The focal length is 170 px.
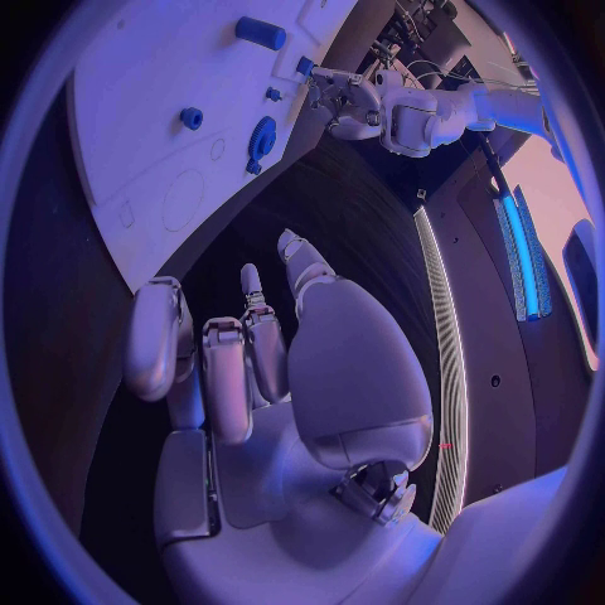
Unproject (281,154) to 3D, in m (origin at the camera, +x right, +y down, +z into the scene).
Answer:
(-0.040, -0.293, 0.358)

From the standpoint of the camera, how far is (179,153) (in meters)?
0.107

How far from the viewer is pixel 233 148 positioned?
178 mm

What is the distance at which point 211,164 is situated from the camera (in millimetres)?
158

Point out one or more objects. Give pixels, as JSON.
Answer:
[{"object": "ribbed strip", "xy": [444, 364]}]

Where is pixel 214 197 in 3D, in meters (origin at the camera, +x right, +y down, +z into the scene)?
(-0.119, -0.121, 0.209)

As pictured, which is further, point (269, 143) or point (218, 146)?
point (269, 143)

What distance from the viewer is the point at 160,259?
0.160m

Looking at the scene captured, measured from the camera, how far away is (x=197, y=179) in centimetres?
15.2

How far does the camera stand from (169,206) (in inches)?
5.24

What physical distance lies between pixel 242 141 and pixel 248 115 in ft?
0.107

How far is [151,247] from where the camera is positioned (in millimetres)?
136

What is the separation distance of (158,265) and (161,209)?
0.061 meters

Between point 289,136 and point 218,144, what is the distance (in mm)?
266

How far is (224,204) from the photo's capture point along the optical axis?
0.847ft

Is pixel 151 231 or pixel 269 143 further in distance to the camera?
pixel 269 143

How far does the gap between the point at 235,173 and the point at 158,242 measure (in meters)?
0.143
